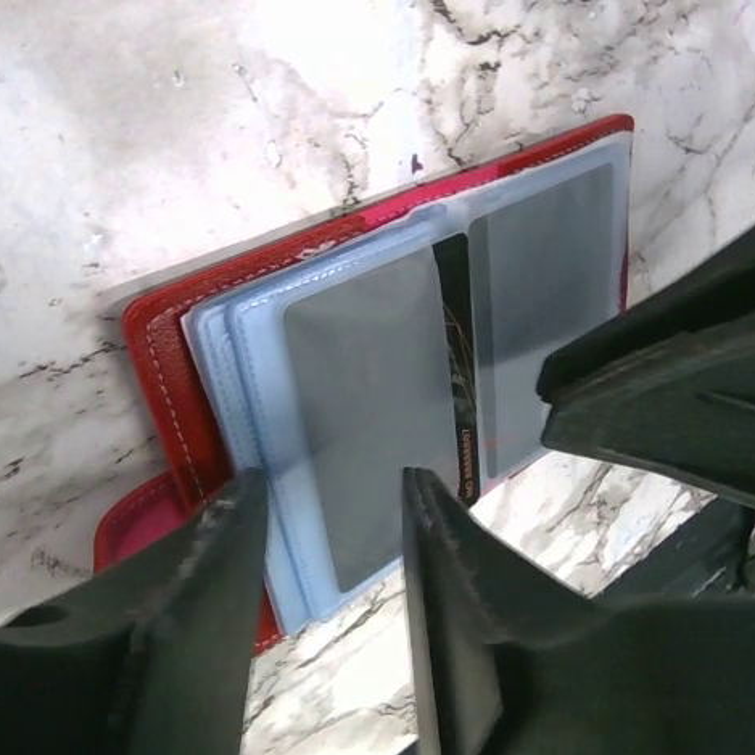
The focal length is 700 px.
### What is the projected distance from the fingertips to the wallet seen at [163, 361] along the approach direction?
1.2 cm

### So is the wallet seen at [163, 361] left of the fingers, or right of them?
left

